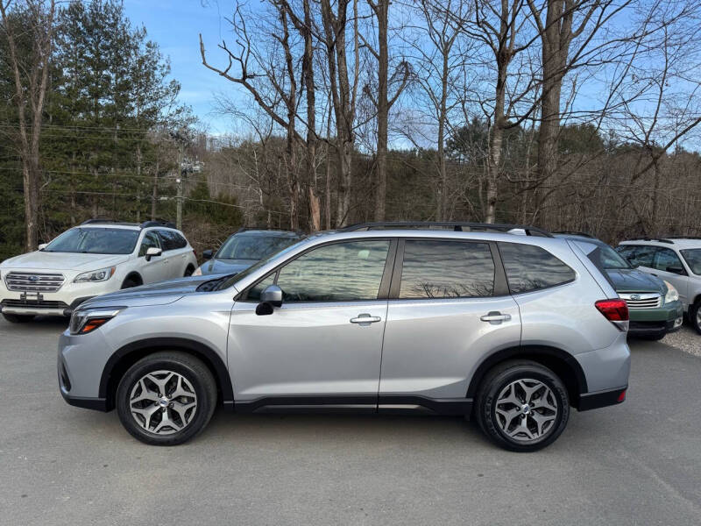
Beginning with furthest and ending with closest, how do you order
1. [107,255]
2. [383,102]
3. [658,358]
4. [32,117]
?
[32,117], [383,102], [107,255], [658,358]

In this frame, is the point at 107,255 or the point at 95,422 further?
the point at 107,255

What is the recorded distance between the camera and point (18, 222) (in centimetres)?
3341

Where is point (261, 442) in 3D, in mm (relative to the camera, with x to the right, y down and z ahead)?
(-711, 1432, 3961)

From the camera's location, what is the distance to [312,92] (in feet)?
45.2

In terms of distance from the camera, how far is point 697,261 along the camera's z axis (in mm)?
8891

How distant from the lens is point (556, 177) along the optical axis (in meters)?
13.8

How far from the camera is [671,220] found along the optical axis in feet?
53.4

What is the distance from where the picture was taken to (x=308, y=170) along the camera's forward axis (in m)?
14.2

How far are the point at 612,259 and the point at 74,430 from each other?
8358 mm

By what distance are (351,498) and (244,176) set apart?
1574 inches

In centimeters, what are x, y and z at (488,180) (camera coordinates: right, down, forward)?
(319, -191, 1145)

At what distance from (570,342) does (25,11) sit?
27538mm

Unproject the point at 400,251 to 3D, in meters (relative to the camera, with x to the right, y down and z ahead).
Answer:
(0.40, -0.09, 3.93)

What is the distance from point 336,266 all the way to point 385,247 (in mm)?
416

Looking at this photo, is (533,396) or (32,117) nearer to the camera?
(533,396)

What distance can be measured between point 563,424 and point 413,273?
1.64m

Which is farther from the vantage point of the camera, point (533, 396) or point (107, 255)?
point (107, 255)

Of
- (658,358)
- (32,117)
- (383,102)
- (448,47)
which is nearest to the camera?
(658,358)

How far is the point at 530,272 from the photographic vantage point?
3.95 meters

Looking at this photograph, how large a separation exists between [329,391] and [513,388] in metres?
1.41

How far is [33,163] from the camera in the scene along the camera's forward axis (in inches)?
956

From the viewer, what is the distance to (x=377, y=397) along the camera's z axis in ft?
12.3
